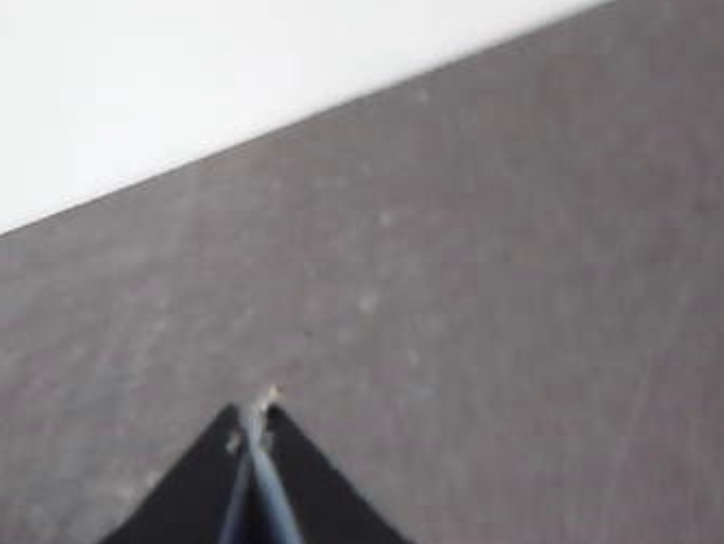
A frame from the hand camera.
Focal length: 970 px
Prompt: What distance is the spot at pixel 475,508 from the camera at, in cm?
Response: That's 44 centimetres.

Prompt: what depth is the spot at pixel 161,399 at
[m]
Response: Maybe 0.58 metres.

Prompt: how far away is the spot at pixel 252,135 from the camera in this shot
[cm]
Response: The spot at pixel 252,135 sits about 82 centimetres away.

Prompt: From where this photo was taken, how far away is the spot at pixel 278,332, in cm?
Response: Its depth is about 59 centimetres.

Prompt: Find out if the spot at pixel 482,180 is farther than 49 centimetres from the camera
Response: yes

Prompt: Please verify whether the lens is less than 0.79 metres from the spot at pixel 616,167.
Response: yes

